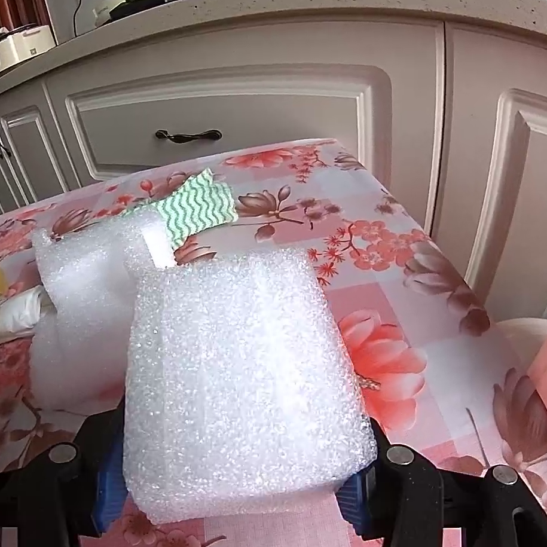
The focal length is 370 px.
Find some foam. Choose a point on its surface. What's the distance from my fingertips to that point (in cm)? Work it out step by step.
Where the fingertips would meet: pixel (232, 394), depth ≈ 12.9 cm
Foam: pixel (245, 406), depth ≈ 8.1 cm
Ahead = object depth − fingertip depth = 8.1 − 12.9 = -4.8 cm
Right of the fingertips ≈ 0.2 cm
Down from the fingertips ≈ -1.1 cm
Straight-line distance = √(ahead² + right² + down²) = √((-4.8)² + 0.2² + (-1.1)²) = 4.9 cm
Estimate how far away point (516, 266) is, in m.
0.358
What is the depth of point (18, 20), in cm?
109.1
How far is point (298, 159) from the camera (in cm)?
36.5
